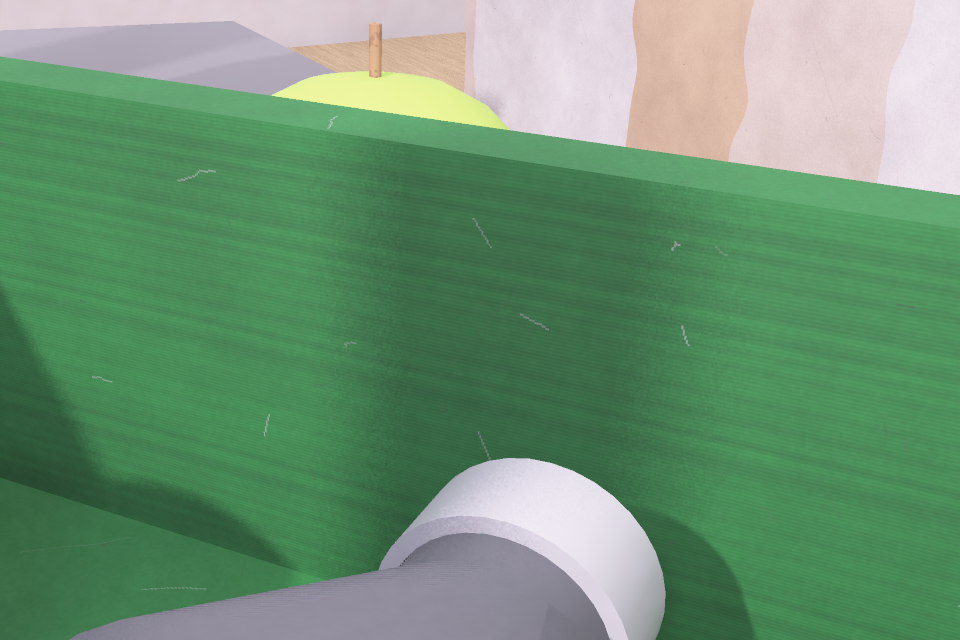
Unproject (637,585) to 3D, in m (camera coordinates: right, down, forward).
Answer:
(0.017, 0.028, 0.117)

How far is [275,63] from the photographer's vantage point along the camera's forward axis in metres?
0.566

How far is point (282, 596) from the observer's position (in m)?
0.087

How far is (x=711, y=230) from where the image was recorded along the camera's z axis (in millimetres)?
131

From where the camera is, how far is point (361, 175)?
14.7 centimetres

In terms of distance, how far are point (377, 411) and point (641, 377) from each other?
0.040 meters

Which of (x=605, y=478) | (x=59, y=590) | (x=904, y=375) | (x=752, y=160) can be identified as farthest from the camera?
(x=752, y=160)

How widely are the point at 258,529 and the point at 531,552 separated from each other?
77 millimetres

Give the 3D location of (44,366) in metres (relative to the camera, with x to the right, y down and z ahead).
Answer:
(-0.072, 0.008, 0.184)

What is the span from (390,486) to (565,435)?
0.099 ft

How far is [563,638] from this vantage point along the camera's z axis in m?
0.103

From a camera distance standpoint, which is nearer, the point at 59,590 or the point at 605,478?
the point at 605,478

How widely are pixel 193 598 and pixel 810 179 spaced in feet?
0.356

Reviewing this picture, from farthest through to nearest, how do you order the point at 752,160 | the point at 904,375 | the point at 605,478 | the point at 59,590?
the point at 752,160 → the point at 59,590 → the point at 605,478 → the point at 904,375

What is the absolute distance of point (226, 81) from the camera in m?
0.523

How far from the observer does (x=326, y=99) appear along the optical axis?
209 mm

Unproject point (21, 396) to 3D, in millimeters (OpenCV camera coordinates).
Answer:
(-77, 13, 189)

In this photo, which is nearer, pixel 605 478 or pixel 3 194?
pixel 605 478

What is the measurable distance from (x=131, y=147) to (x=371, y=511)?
6.3 centimetres

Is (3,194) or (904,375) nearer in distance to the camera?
(904,375)

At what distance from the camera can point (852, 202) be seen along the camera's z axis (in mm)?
127

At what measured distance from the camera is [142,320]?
17.2 cm
